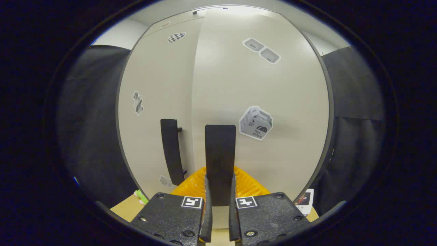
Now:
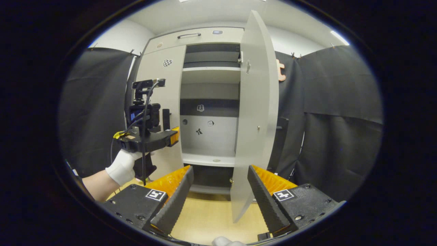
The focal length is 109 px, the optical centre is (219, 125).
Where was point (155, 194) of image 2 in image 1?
on the gripper
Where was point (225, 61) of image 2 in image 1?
hidden
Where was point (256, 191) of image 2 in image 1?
on the gripper
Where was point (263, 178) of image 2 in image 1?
on the gripper
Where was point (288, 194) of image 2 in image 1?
on the gripper
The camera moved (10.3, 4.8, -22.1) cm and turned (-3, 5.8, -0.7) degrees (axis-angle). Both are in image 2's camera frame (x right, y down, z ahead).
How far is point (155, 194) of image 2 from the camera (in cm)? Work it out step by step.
Match in image 1: it moves with the camera, so can't triangulate
Depth ≈ 6.2 cm
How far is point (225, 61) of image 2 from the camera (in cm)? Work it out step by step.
Match in image 1: hidden, so can't triangulate
Depth ≈ 61.0 cm
